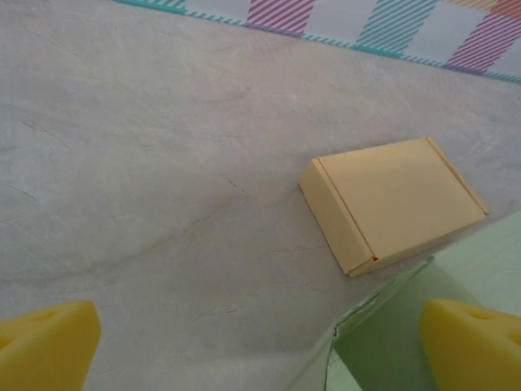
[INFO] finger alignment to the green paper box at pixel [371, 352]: 37mm to the right, 19mm down.
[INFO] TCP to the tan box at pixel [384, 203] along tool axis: 180mm.
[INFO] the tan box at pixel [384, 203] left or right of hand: Right.
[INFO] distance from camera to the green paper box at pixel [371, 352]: 104mm.
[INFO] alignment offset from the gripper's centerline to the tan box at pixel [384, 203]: 112mm to the right, 55mm down.
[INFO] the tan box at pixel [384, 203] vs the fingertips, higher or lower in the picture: Higher.
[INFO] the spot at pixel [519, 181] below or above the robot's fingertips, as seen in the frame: Above.
